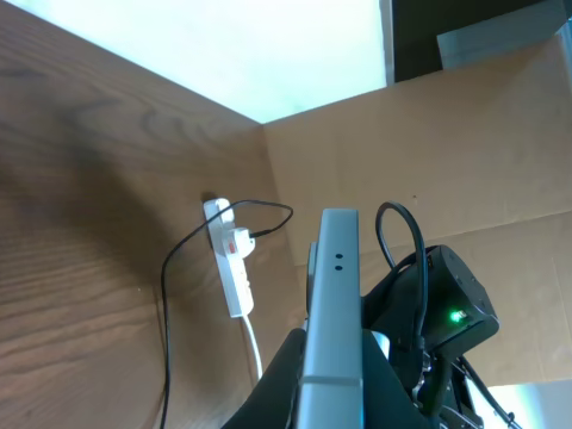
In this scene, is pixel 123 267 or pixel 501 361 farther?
pixel 501 361

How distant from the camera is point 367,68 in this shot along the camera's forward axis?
32.80 inches

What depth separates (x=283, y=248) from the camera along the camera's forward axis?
1043 millimetres

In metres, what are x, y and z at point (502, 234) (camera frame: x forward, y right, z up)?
(0.915, 0.540, -0.049)

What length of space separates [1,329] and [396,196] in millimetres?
858

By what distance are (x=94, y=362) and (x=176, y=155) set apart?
0.339m

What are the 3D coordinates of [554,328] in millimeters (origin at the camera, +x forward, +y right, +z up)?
(880, 658, -280)

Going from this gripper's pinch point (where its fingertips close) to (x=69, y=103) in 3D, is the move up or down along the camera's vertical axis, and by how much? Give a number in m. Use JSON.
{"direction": "up", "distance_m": 0.156}

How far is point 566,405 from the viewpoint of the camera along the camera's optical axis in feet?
10.069

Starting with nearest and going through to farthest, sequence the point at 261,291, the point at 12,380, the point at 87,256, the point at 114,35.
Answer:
the point at 12,380 < the point at 87,256 < the point at 114,35 < the point at 261,291

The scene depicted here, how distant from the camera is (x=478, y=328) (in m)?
0.244

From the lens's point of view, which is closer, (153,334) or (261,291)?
(153,334)

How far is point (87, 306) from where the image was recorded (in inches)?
16.01

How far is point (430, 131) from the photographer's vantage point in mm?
963

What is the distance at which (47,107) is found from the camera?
417mm

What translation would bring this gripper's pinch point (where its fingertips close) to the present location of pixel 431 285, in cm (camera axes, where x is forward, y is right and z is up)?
(14.5, 8.5, -1.2)

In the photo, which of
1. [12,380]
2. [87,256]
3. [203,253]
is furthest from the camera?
[203,253]

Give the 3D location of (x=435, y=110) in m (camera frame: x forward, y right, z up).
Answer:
(0.957, 0.383, 0.267)

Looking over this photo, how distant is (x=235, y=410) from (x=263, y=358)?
15.3 centimetres

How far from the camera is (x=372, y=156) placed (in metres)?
1.016

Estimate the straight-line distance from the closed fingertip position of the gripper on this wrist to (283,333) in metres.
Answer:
0.837

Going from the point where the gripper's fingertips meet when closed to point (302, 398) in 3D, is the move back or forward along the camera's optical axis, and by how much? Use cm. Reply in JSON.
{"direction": "back", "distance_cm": 3.2}

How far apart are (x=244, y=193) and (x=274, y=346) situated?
33.8 centimetres

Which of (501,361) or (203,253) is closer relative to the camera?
(203,253)

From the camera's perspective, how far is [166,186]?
588 mm

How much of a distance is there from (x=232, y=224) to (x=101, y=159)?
0.265 m

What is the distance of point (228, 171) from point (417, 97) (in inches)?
20.76
